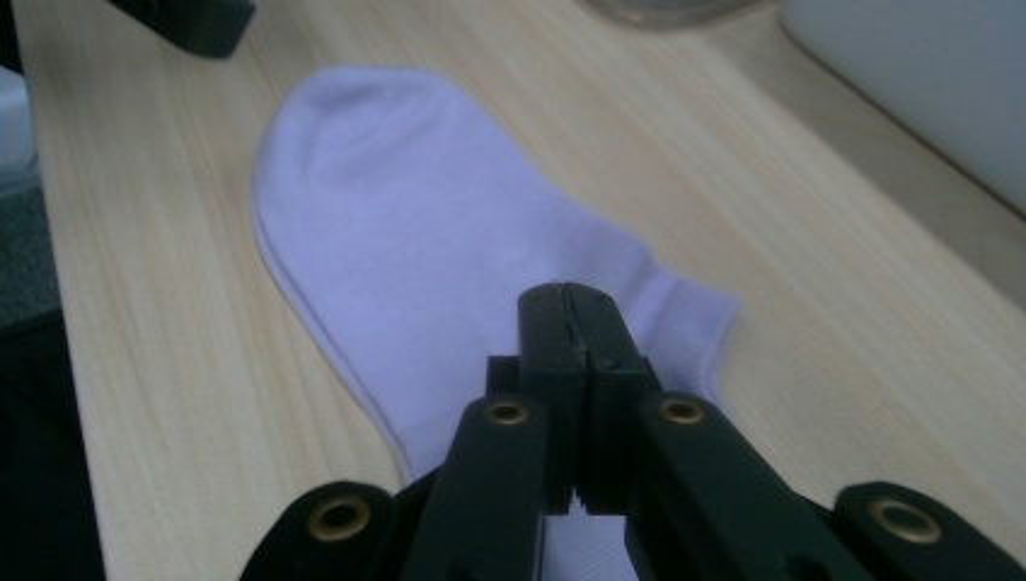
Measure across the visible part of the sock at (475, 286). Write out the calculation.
True size ≈ 9.2 cm
Endpoints: (374, 418), (553, 186)
Apparent size = √((553 - 374)² + (418 - 186)²) = 293 px
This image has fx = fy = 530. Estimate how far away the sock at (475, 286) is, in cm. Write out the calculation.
Depth = focal length · true size / apparent size = 530 · 9.2 / 293 = 16.6 cm
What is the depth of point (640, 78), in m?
0.203
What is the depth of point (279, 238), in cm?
16.2
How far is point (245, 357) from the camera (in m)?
0.145
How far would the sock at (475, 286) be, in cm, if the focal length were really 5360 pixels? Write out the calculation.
Depth = focal length · true size / apparent size = 5360 · 9.2 / 293 = 168.3 cm
